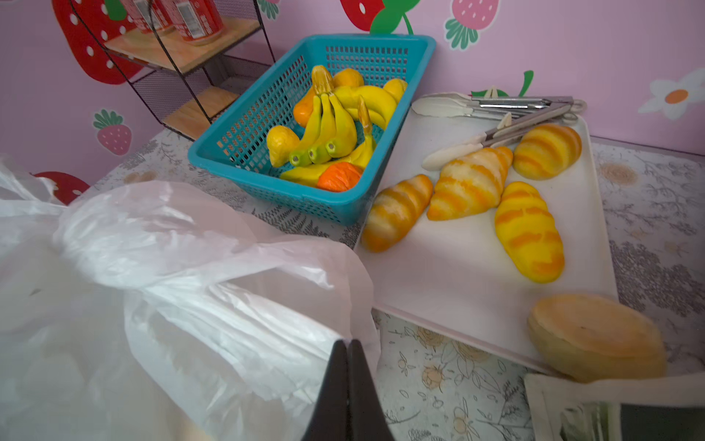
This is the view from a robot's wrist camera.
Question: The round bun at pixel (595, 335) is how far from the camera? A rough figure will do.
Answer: From the viewpoint of this photo, the round bun at pixel (595, 335) is 19 centimeters away.

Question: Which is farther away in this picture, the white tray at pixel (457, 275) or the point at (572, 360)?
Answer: Comparing the point at (572, 360) and the white tray at pixel (457, 275), the more distant object is the white tray at pixel (457, 275).

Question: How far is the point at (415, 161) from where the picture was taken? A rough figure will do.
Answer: In this image, the depth of the point at (415, 161) is roughly 40 centimeters.

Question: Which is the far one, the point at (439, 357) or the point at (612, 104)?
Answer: Of the point at (439, 357) and the point at (612, 104), the one sitting further away is the point at (612, 104).

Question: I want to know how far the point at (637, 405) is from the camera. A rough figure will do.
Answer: Seen from the camera, the point at (637, 405) lies at a depth of 13 centimeters.

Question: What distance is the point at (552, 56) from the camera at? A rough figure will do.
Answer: Measured from the camera, the point at (552, 56) is 36 centimeters away.

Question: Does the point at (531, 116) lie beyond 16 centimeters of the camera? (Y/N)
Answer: Y

